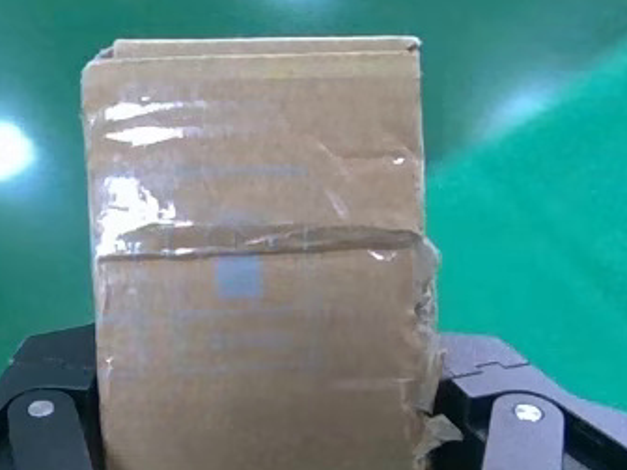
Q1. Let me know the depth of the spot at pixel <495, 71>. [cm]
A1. 66.9 centimeters

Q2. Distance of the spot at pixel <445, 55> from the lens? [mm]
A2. 680 millimeters

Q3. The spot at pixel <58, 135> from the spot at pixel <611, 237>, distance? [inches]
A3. 17.3 inches

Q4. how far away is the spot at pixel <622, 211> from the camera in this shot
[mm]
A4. 613 millimeters

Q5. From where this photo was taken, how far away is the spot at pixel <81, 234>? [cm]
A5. 64.2 centimeters

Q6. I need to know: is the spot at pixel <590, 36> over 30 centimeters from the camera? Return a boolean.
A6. true

